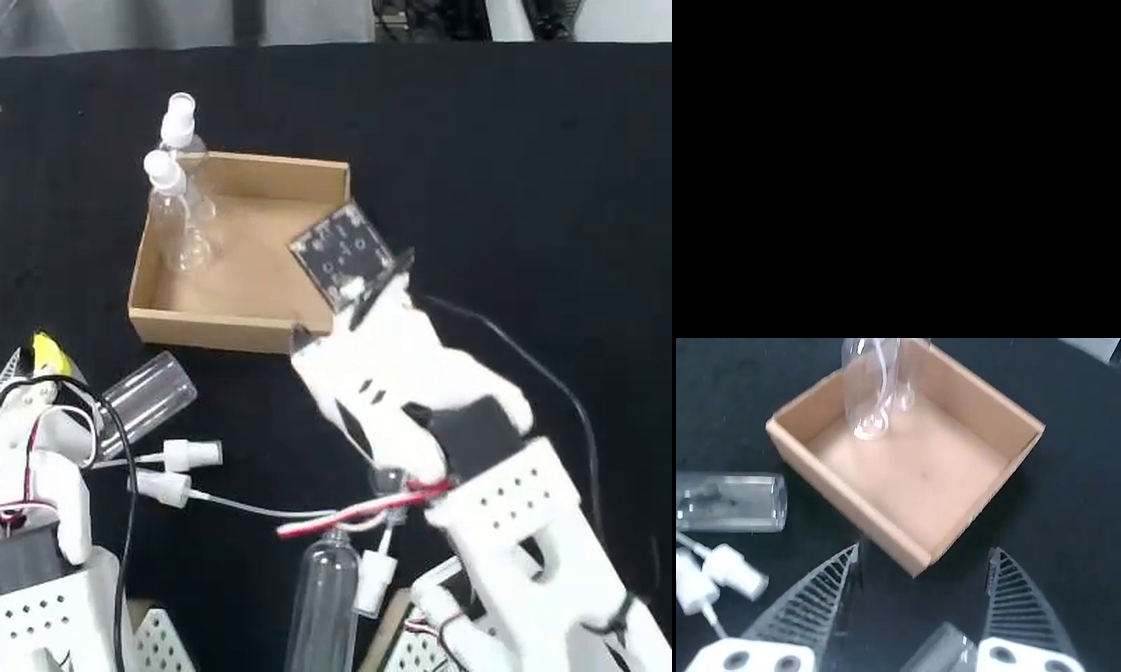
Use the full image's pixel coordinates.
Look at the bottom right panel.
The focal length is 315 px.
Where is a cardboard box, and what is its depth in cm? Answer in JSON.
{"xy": [843, 501], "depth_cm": 22.8}
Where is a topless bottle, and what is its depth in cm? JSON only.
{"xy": [728, 501], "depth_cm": 22.8}
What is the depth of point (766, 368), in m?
0.31
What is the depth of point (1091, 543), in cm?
26.5
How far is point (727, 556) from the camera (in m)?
0.21
